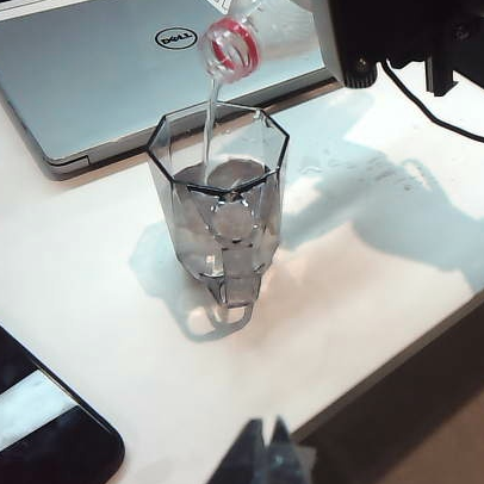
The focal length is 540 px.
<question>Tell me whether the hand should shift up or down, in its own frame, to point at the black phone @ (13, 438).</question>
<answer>Down.</answer>
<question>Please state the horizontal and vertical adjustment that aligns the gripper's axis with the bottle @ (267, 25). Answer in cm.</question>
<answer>Left 2.1 cm; up 3.1 cm.</answer>
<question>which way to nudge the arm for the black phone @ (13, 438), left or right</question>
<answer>Left.</answer>
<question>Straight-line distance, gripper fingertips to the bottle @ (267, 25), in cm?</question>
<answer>~24.6 cm.</answer>
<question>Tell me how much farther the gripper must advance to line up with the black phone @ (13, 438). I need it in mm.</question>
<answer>~126 mm.</answer>
